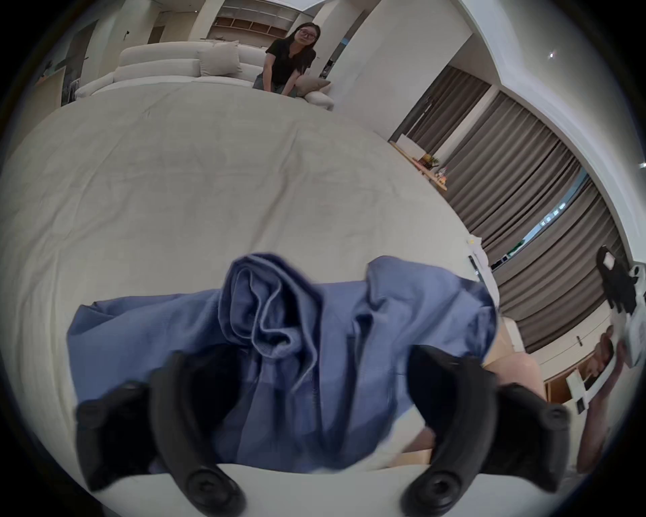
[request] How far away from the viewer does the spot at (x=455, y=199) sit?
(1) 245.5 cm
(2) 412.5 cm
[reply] 1
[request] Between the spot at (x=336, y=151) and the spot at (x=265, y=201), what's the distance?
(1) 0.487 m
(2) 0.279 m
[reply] 2
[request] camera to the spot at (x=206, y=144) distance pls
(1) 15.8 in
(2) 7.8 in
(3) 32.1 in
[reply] 2
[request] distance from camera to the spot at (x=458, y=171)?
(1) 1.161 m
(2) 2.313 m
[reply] 2
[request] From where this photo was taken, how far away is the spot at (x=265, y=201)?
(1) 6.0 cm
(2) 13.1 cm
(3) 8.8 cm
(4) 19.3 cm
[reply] 4
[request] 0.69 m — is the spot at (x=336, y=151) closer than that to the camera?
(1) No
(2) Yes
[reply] 2
